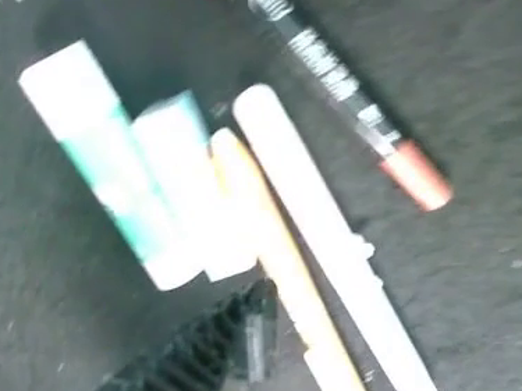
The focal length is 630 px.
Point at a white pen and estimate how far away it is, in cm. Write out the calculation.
Location: (331, 244)
Endpoints: (318, 261), (360, 236)
Span in the image = √((360 − 318)² + (261 − 236)²) = 49 px
Physical span ≈ 1.8 cm
Depth = focal length × physical span ÷ span in the image = 630 × 1.8 ÷ 49 = 23.1 cm
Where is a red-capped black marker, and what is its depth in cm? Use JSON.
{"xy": [291, 43], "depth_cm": 19.0}
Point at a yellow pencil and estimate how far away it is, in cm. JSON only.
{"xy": [291, 295], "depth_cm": 23.1}
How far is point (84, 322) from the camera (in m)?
0.244
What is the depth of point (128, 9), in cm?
19.5
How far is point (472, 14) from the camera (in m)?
0.196
